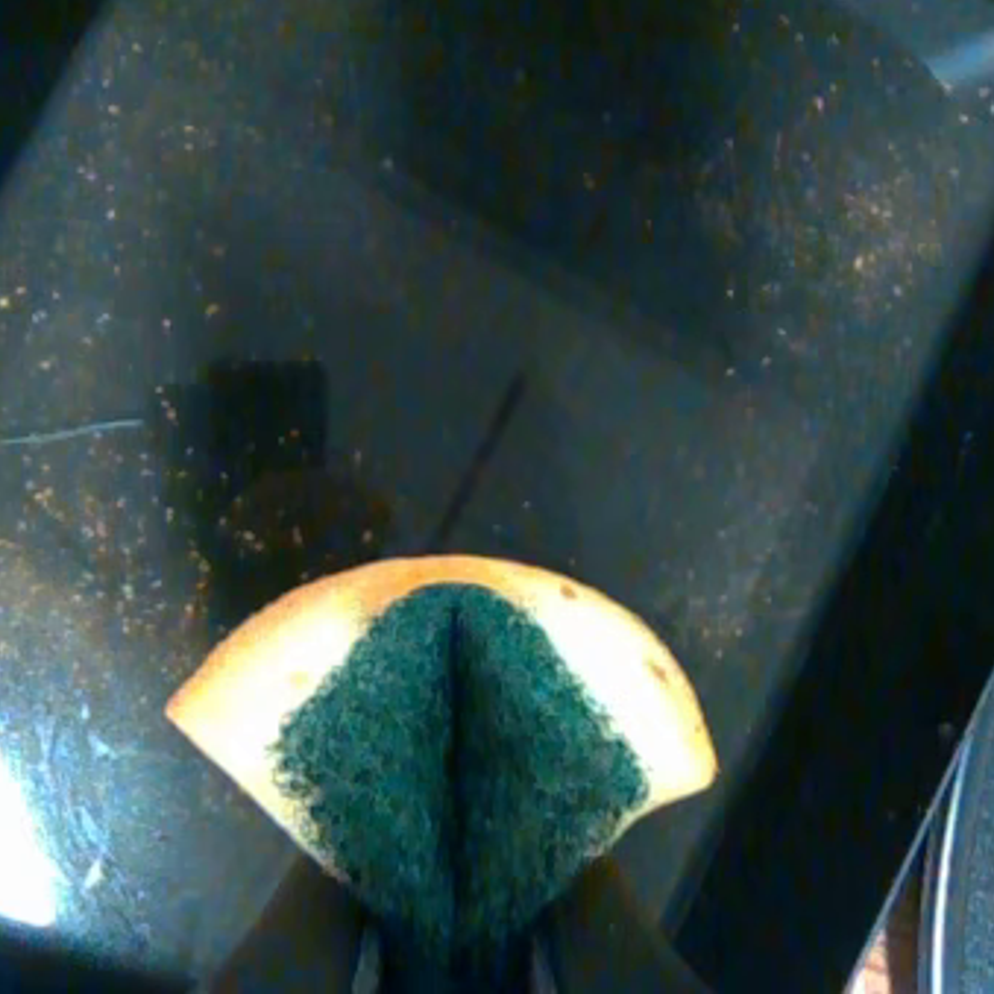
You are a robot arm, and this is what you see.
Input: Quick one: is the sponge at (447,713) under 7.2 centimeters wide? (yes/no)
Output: yes
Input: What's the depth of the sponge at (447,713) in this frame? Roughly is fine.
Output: Approximately 8 centimeters.
